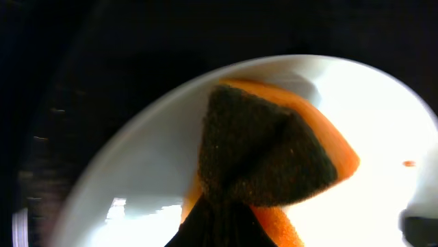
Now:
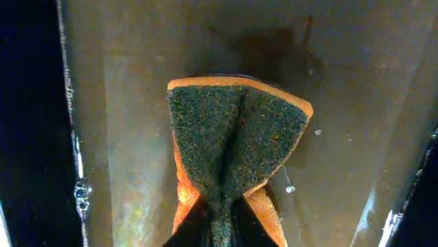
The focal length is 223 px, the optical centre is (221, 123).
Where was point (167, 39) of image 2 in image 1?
out of view
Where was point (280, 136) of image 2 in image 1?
moved
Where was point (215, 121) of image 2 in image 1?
moved
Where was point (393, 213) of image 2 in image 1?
out of view
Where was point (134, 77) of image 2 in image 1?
out of view
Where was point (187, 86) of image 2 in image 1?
moved
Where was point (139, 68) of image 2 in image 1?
out of view
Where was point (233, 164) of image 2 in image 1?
moved
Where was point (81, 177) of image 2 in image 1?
out of view
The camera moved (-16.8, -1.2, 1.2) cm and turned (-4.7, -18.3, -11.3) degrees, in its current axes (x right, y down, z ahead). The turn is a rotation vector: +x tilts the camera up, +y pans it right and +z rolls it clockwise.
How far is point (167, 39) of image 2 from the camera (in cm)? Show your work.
In image 1: out of view, so can't triangulate
Estimated depth ~ 9.9 cm
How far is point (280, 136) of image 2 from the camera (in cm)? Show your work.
In image 1: it moved, so can't triangulate
Estimated depth ~ 7.5 cm
